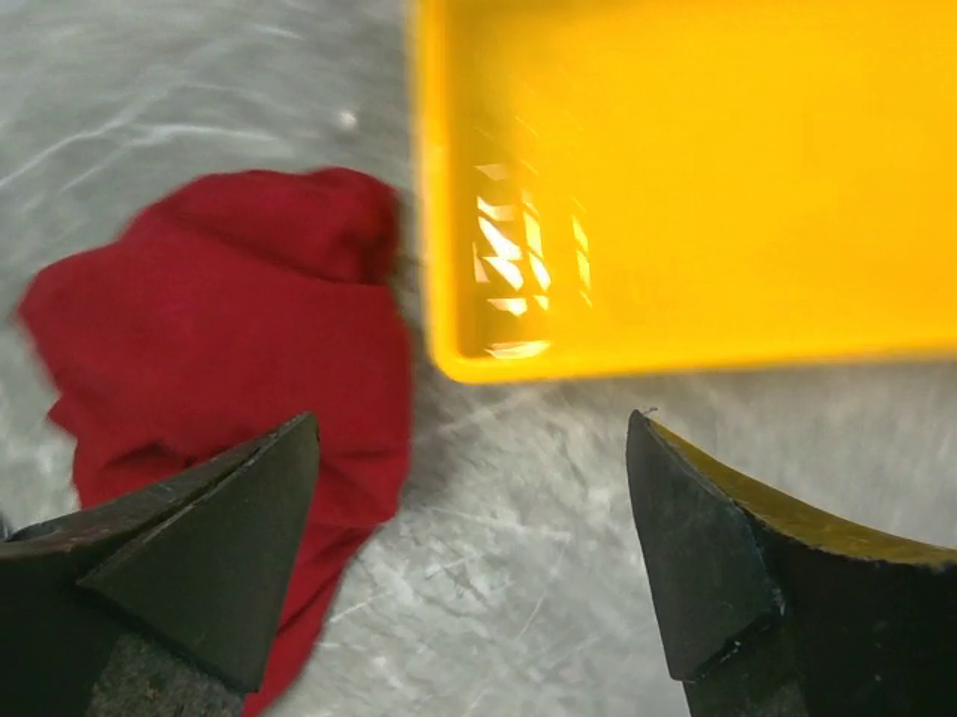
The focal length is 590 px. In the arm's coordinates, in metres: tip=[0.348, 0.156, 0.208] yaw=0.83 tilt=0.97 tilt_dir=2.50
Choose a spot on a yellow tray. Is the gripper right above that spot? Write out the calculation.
Yellow tray: at (669, 185)
Where the gripper would land: (531, 416)
Offset right in the image ≈ 0.079 m
Offset up in the image ≈ 0.131 m
Image right, in the arm's axes = (cos(yaw), sin(yaw)) = (cos(0.83), sin(0.83)) = (0.675, 0.738)
Image up, in the arm's axes = (-sin(yaw), cos(yaw)) = (-0.738, 0.675)
Move = offset right × image right + offset up × image up = 0.079 × (0.675, 0.738) + 0.131 × (-0.738, 0.675) = (-0.043, 0.147) m
Goal = tip + move = (0.348, 0.156) + (-0.043, 0.147) = (0.305, 0.303) m
Length of the move = √((-0.043)² + 0.147²) = 0.153 m
Lined up (within 0.02 m)? 0.153 ≥ 0.02, so no
